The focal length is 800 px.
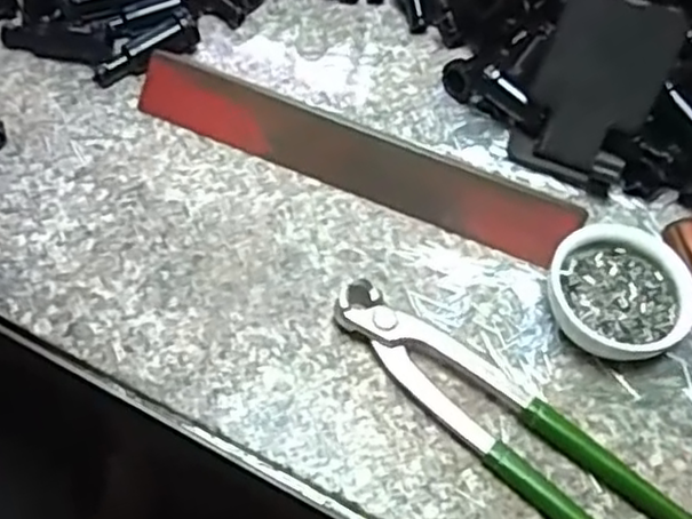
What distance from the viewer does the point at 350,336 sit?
407 mm

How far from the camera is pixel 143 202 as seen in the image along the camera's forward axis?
0.440 meters

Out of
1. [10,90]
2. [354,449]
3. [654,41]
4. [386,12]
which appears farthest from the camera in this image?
[386,12]

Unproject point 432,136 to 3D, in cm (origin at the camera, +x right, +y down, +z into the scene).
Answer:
(5.3, -7.5, 48.9)

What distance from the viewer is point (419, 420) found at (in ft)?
1.275

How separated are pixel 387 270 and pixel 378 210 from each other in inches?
1.56

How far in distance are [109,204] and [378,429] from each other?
0.628 feet

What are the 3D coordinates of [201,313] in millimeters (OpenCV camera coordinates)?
(-74, 28, 408)

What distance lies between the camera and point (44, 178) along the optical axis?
0.444 m

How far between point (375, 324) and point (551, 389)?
0.096 metres

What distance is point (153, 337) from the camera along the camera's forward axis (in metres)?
0.398

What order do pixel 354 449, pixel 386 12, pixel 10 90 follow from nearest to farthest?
1. pixel 354 449
2. pixel 10 90
3. pixel 386 12

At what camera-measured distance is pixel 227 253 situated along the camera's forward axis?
428 mm

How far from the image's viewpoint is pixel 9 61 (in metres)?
0.489

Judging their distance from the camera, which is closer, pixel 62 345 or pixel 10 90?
pixel 62 345

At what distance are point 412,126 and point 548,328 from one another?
153 mm

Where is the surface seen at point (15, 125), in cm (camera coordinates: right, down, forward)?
(-19.3, -7.8, 46.3)

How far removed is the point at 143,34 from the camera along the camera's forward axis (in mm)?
494

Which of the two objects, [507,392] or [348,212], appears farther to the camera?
[348,212]

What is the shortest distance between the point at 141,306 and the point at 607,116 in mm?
275

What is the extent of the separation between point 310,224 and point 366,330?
0.254ft

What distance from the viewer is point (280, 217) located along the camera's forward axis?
1.459 ft

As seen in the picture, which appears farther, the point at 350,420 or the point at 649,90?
the point at 649,90
